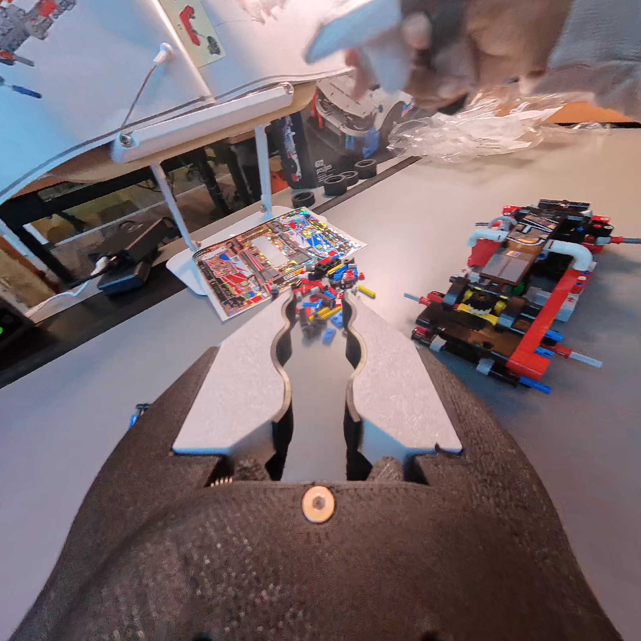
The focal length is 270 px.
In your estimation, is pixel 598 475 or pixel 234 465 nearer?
pixel 234 465

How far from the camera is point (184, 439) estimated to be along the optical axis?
65mm

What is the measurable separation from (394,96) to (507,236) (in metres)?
0.478

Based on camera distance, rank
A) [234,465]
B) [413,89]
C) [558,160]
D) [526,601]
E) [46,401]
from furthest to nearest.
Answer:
[558,160] → [46,401] → [413,89] → [234,465] → [526,601]

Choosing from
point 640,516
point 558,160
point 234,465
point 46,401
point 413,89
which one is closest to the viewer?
point 234,465

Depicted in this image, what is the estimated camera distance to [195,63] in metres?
0.268

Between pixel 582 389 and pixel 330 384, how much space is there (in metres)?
0.167

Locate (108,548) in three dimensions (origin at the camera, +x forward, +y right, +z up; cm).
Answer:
(4.8, -3.7, -4.0)

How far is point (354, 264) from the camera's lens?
317 mm

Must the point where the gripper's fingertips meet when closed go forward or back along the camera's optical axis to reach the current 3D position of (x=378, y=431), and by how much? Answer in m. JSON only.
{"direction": "back", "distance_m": 0.085}

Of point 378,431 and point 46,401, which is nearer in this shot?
point 378,431

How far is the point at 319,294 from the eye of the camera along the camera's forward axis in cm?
29.1

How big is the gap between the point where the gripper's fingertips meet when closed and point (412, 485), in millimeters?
112

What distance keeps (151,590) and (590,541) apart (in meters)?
0.185

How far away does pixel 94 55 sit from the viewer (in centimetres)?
22.1

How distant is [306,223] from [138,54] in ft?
0.788

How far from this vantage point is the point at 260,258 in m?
0.369

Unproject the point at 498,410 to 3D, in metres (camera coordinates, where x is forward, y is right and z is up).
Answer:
(0.175, 0.116, -0.058)

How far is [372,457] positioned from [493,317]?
0.140 metres

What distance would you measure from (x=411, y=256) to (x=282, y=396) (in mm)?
283

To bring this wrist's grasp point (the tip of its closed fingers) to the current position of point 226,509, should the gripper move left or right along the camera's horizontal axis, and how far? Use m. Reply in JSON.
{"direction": "left", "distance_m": 0.017}

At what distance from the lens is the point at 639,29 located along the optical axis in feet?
0.579

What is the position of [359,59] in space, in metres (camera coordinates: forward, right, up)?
(0.214, 0.031, 0.207)

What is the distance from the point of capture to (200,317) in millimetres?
310

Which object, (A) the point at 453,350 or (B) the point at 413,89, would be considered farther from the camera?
(B) the point at 413,89

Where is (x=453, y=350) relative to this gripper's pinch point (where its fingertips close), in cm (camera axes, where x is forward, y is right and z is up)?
(5.4, 10.2, -3.7)

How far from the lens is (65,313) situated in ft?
1.239
